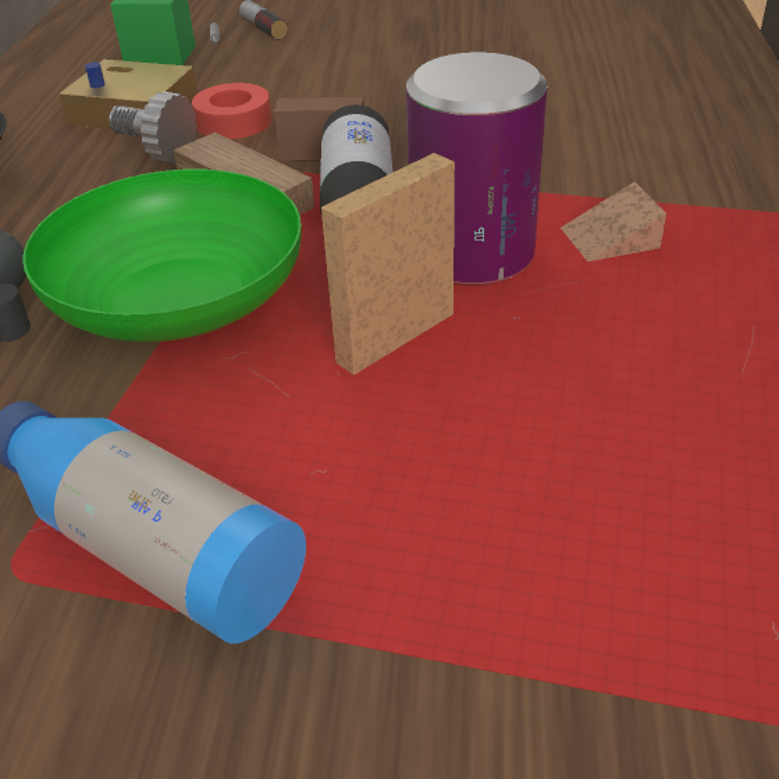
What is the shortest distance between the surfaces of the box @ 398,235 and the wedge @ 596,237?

9.5 cm.

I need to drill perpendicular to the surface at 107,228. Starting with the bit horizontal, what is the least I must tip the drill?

43 deg.

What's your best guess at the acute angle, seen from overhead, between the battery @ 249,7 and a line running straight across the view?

58 deg.

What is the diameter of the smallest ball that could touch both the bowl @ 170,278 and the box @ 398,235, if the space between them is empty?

4.0 cm.

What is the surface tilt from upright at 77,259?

49 deg.

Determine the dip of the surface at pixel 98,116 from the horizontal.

90 deg.

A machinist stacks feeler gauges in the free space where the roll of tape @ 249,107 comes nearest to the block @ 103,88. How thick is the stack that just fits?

1.9 cm.

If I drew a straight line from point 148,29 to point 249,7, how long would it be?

11.8 cm.

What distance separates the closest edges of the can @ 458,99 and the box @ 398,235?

1.9 cm.

